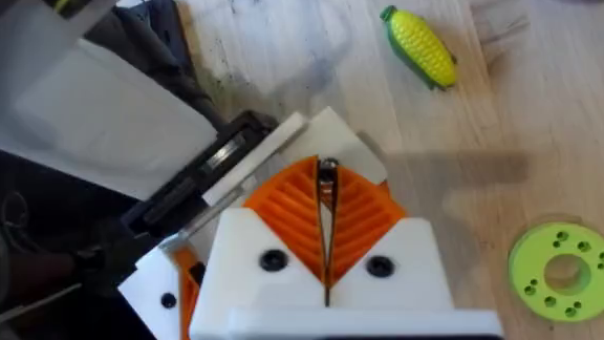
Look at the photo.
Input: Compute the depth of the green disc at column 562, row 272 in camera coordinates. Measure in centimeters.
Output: 35.3 cm.
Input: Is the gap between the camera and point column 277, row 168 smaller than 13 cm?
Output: No.
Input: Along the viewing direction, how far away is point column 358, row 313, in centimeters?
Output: 10.8 cm.
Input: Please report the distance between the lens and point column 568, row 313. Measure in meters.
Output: 0.342 m.
